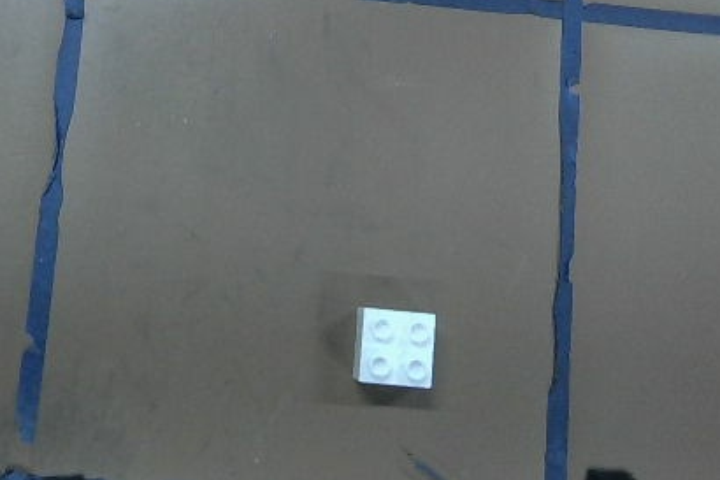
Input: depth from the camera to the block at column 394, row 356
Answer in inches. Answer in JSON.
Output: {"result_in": 13.9}
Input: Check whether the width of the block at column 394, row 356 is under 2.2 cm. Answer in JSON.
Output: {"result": false}
